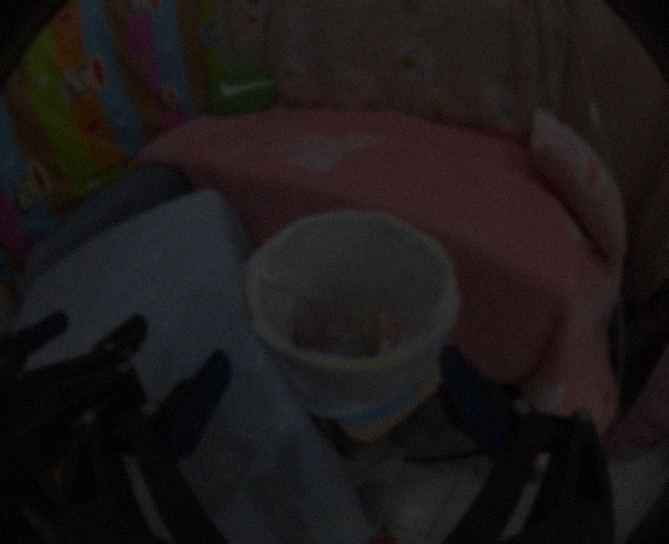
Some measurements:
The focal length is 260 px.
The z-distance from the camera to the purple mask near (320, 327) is 44.2 cm.
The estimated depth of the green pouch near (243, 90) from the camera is 94.6 cm.
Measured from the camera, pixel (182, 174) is 72.0 cm away.
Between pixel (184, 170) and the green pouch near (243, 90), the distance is 64.8 cm.
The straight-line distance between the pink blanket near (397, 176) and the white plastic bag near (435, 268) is 19.9 cm.
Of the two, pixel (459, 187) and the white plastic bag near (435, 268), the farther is pixel (459, 187).
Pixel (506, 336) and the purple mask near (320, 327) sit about 30.9 cm from each other.
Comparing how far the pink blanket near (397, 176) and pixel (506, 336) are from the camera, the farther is the pink blanket near (397, 176).
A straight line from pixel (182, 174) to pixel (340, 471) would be 92.4 cm long.
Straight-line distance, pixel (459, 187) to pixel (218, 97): 122.2 cm.
